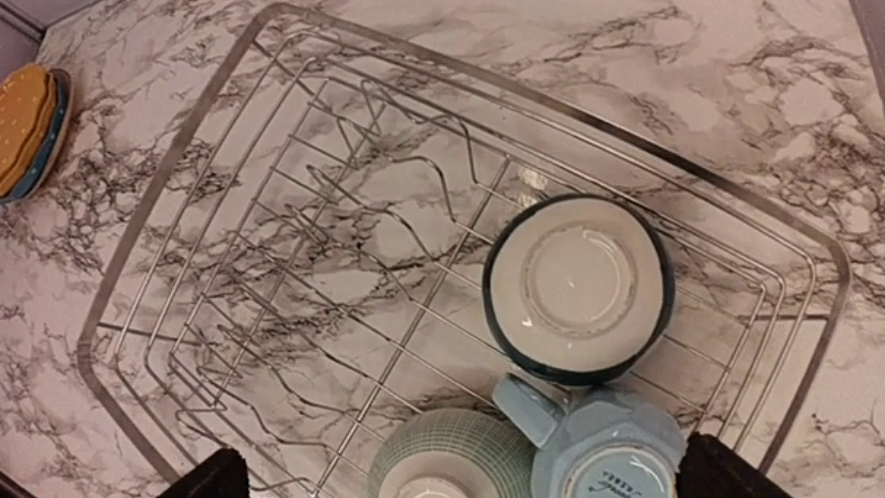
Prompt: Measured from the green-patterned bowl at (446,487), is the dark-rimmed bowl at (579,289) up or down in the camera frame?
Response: up

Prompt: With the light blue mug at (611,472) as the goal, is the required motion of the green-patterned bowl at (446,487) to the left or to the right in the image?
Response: right

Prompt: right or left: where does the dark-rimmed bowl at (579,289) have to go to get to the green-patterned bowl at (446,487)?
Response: left

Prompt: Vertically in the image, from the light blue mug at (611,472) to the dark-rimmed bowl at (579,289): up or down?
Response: up

